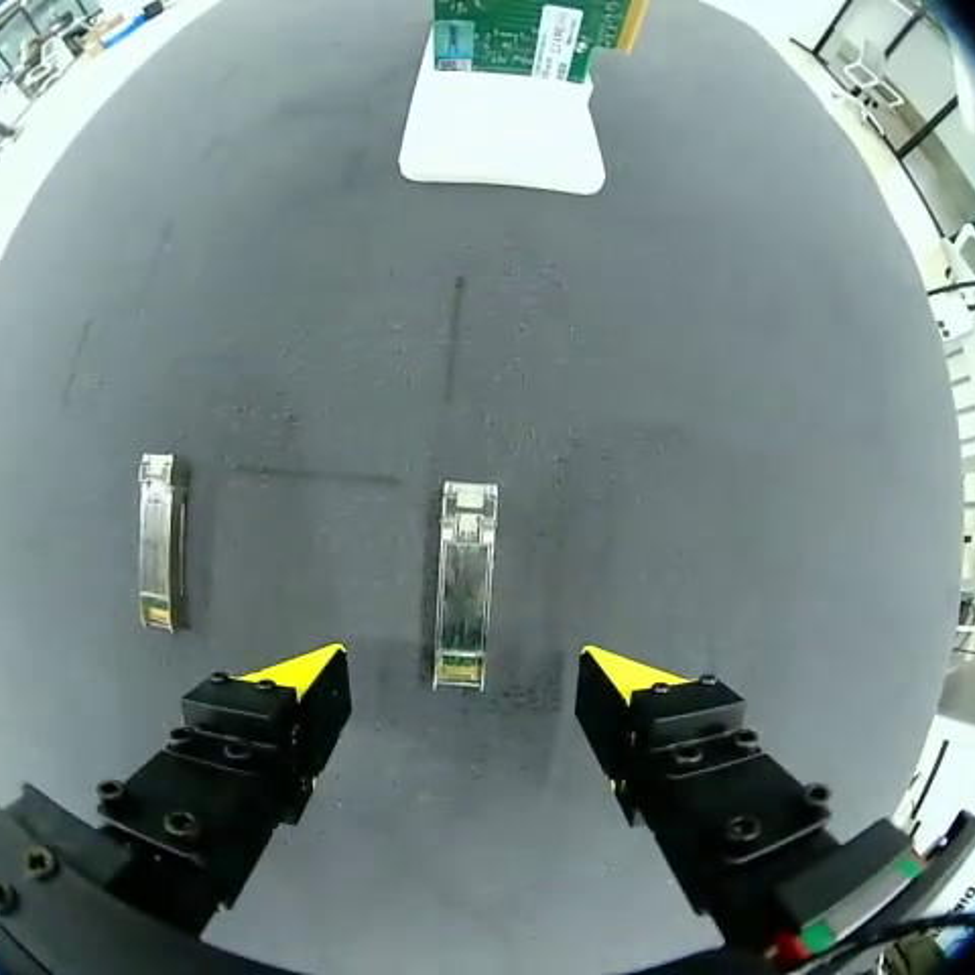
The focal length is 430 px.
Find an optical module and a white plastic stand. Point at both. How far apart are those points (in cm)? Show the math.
Optical module: pixel (466, 579), depth ≈ 11.5 cm
White plastic stand: pixel (502, 149), depth ≈ 12.9 cm
Offset in the image plane ≈ 16.1 cm
Depth offset = 12.9 - 11.5 = 1.4 cm
Distance = sqrt(offset in the image plane^2 + depth offset^2) = sqrt(16.1^2 + 1.4^2) = 16.2 cm
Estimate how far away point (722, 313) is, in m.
0.133
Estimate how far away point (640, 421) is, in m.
0.127
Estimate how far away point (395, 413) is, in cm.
12.3
